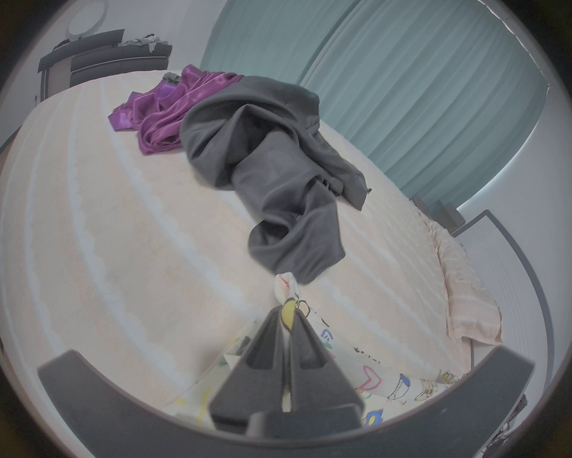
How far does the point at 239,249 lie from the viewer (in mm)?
148

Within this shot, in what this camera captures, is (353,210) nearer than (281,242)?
No

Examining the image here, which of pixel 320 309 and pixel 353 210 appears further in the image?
pixel 353 210

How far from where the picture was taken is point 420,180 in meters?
1.027

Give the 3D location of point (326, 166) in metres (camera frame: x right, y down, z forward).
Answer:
(0.067, -0.100, 0.230)

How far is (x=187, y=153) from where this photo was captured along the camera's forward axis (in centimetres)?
14.1

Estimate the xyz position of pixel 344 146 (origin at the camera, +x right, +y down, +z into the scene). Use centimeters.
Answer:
(30.5, -42.0, 70.0)

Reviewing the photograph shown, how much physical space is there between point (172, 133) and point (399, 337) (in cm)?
43.6

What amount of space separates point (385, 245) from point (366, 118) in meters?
1.214

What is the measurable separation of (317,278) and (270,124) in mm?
195

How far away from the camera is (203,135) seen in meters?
0.138

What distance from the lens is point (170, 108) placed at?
0.482ft

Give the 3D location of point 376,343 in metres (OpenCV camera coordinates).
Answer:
(0.117, 0.145, 0.150)

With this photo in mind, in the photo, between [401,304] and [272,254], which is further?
[401,304]

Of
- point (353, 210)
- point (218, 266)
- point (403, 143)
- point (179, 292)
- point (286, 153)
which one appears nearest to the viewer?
point (179, 292)

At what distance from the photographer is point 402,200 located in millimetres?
708

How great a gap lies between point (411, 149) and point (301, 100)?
1.272 m

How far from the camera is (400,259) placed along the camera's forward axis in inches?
11.90

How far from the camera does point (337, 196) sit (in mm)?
308

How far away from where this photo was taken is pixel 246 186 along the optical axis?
0.170m

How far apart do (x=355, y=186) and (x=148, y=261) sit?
328 millimetres

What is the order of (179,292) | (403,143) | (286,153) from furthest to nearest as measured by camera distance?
(403,143) > (286,153) > (179,292)

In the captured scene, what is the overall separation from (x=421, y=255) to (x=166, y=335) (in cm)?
62.1
